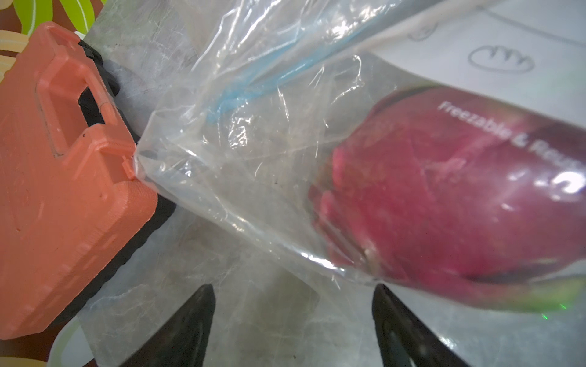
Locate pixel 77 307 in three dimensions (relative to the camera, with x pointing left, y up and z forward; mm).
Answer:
(224, -123, 214)

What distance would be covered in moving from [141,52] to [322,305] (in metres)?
0.342

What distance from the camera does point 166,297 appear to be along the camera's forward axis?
0.648ft

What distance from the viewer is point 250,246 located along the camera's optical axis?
178mm

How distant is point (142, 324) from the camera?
0.202 m

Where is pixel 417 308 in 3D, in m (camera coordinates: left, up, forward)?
(-0.083, -0.078, 0.135)

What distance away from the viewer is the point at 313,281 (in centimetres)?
15.8

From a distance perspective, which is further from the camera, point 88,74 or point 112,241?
point 88,74

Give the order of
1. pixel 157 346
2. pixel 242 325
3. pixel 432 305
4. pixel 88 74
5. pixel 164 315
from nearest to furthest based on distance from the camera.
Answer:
pixel 157 346 → pixel 432 305 → pixel 242 325 → pixel 164 315 → pixel 88 74

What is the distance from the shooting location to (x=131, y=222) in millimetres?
169

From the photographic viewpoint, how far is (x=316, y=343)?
0.496ft

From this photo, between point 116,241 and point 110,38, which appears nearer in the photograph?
point 116,241

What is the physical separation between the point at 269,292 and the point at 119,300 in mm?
173

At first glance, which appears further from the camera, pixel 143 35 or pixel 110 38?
pixel 110 38

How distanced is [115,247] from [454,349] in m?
0.263

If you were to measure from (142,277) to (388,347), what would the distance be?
0.233 meters

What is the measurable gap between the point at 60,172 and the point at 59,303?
11.2 centimetres

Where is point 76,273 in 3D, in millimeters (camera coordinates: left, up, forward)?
(183, -73, 173)

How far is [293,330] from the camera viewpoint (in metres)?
0.158

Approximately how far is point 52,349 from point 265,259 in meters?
0.291

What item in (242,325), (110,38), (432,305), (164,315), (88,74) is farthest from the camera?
(110,38)

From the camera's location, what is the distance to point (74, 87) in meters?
0.229

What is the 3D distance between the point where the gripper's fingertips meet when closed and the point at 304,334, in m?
0.083

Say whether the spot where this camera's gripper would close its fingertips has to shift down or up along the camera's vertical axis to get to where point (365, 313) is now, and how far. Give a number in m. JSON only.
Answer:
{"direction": "down", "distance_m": 0.036}

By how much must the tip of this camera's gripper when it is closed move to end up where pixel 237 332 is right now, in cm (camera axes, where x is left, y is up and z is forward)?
(4.5, -6.7, 7.6)

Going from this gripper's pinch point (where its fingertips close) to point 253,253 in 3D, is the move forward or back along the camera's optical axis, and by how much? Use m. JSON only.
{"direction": "forward", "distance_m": 0.081}

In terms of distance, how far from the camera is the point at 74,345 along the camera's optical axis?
0.824 ft
